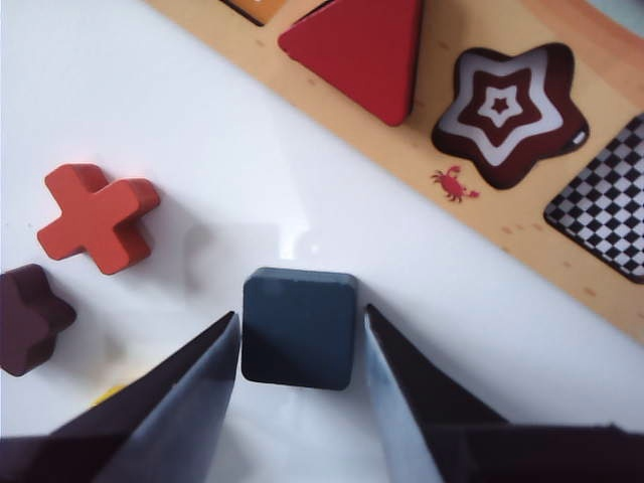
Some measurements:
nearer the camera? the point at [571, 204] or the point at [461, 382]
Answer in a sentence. Depth-wise, of the point at [571, 204] and the point at [461, 382], the nearer is the point at [571, 204].
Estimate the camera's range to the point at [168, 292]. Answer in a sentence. The estimated depth of the point at [168, 292] from the camera is 5.9 inches.
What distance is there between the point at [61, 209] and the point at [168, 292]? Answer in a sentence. The real-world distance between the point at [61, 209] and the point at [168, 292] is approximately 1.6 inches.
